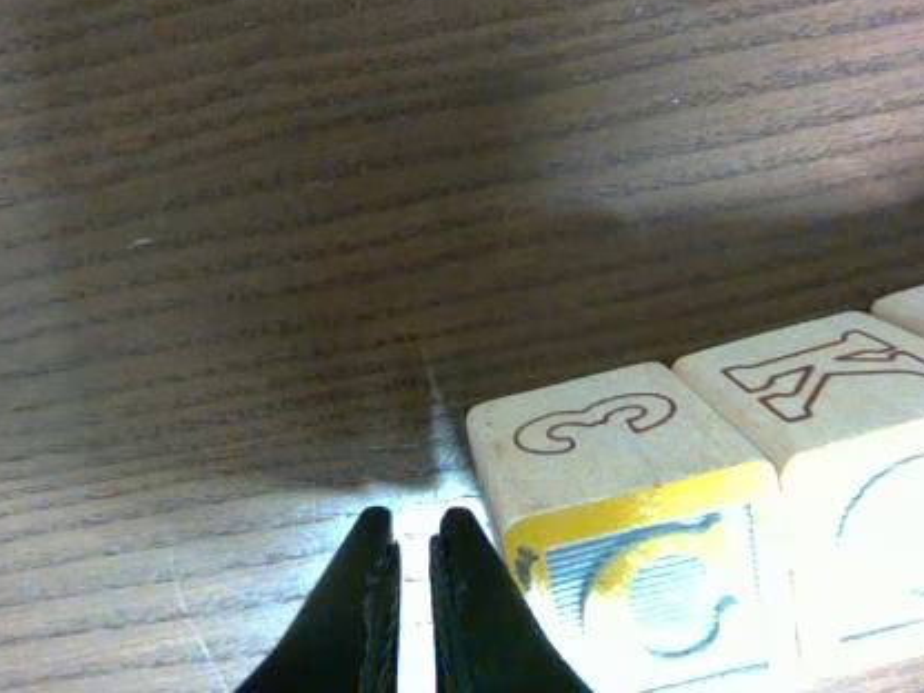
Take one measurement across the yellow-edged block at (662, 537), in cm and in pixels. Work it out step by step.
Real size ≈ 2.7 cm
Endpoints: (513, 574), (777, 509)
Size in pixels = √((777 - 513)² + (574 - 509)²) = 272 px
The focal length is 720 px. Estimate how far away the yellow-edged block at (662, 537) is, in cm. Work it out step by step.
Distance from the camera = focal length · real size / size in pixels = 720 · 2.7 / 272 = 7.1 cm
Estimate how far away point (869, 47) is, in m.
0.093
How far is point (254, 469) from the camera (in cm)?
10.4
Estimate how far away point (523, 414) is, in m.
0.094
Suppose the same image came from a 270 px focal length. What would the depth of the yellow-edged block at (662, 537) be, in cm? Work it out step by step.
Distance from the camera = focal length · real size / size in pixels = 270 · 2.7 / 272 = 2.7 cm
